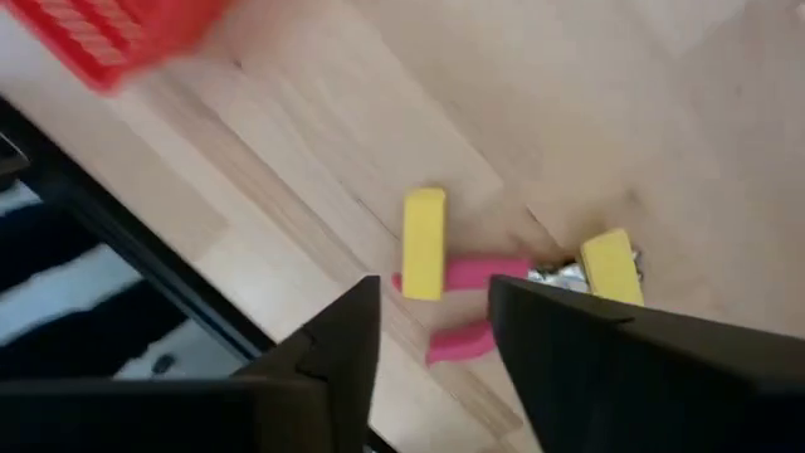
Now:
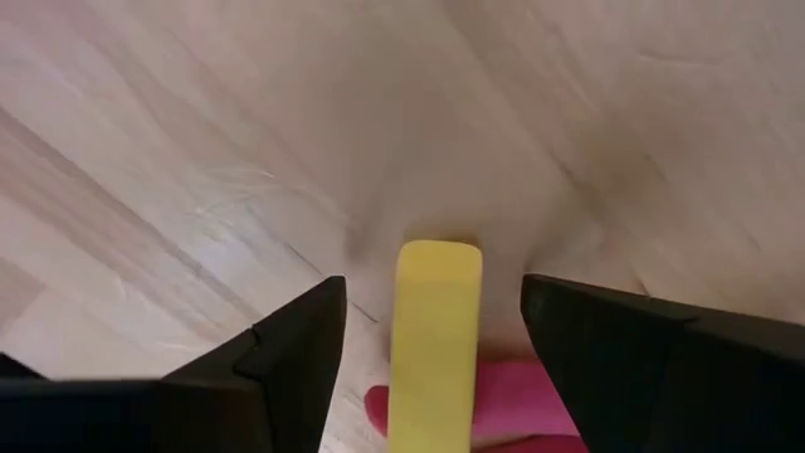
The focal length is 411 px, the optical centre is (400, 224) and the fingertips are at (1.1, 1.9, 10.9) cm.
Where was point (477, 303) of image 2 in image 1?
[442, 221]
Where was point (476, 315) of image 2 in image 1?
[441, 230]
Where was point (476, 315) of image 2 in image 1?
[441, 230]
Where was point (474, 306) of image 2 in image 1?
[440, 225]
